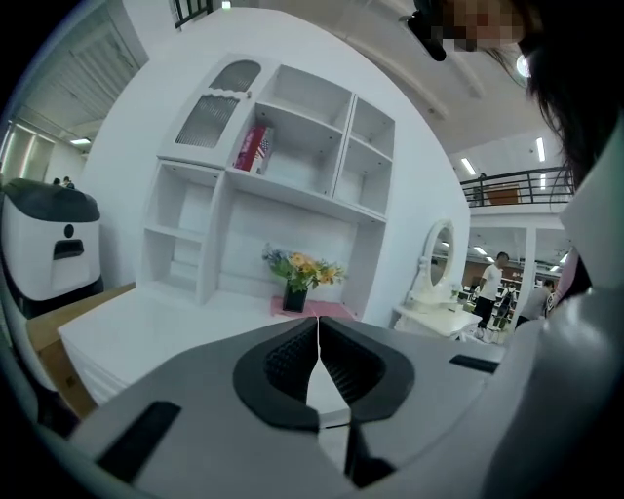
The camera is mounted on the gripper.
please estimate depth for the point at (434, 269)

~1209 mm

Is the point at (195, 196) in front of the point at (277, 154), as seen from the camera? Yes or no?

yes

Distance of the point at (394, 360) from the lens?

~51 mm

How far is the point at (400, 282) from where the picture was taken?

~1044 mm

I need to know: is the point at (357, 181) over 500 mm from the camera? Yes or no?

yes

